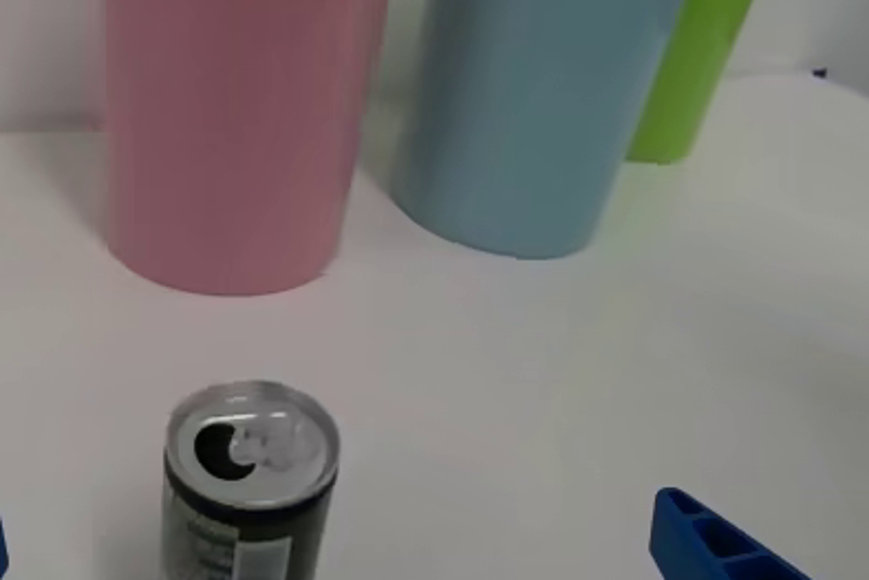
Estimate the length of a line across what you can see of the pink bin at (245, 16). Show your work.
True size ≈ 13.8 cm
Edge pixels: (106, 45), (368, 81)
Size in the image = √((368 − 106)² + (81 − 45)²) = 264 px
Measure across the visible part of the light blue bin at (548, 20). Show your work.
True size ≈ 14.6 cm
Edge pixels: (424, 30), (649, 85)
Size in the image = √((649 − 424)² + (85 − 30)²) = 232 px
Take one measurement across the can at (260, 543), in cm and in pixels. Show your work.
True size ≈ 4.7 cm
Edge pixels: (161, 534), (317, 549)
Size in the image = √((317 − 161)² + (549 − 534)²) = 157 px
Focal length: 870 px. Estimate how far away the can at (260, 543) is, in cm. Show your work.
Distance from the camera = focal length × true size ÷ size in the image = 870 × 4.7 ÷ 157 = 26.0 cm
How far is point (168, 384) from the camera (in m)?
0.43
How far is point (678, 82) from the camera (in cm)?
70.9
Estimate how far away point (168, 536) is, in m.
0.26
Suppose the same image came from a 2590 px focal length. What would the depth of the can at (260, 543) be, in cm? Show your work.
Distance from the camera = focal length × true size ÷ size in the image = 2590 × 4.7 ÷ 157 = 77.5 cm
